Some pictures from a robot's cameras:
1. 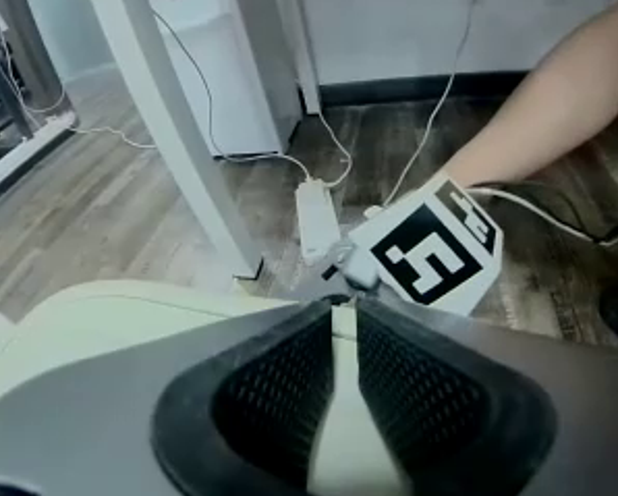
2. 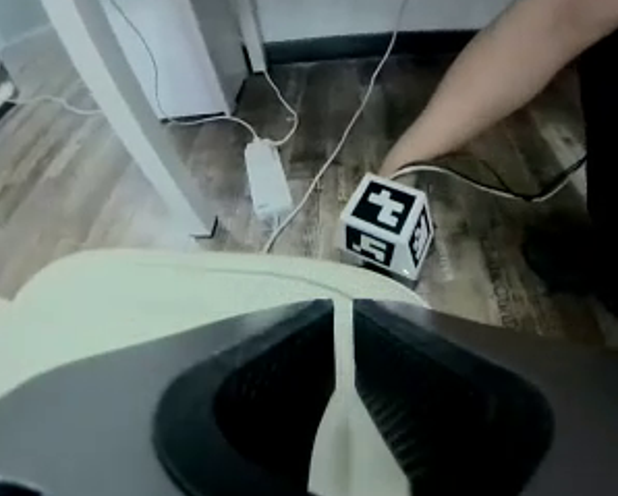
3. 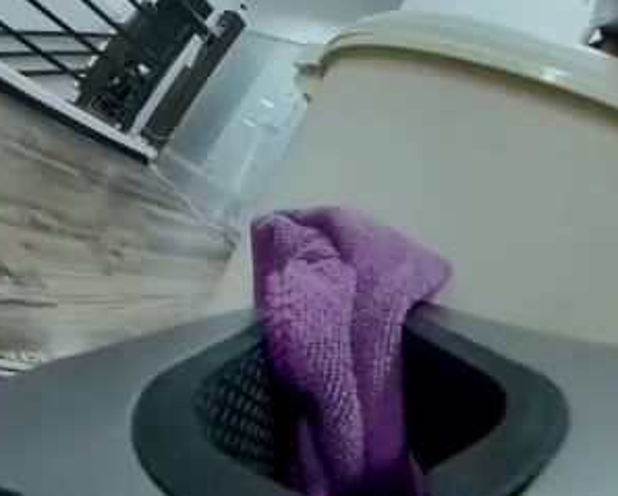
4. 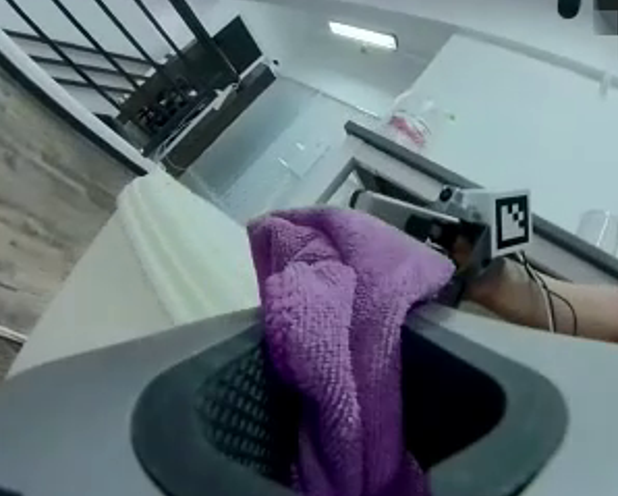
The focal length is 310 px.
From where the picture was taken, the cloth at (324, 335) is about ten centimetres away.
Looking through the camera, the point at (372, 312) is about ten centimetres away.
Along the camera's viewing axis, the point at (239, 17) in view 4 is three hundred ninety-eight centimetres out.
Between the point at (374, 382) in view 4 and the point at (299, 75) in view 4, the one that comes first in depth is the point at (374, 382) in view 4.
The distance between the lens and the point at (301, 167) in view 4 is four hundred fourteen centimetres.
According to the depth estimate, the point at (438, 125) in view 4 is one hundred twenty-eight centimetres from the camera.
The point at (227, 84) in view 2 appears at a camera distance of eighty-six centimetres.
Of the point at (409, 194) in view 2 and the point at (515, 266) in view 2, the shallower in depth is the point at (409, 194) in view 2.
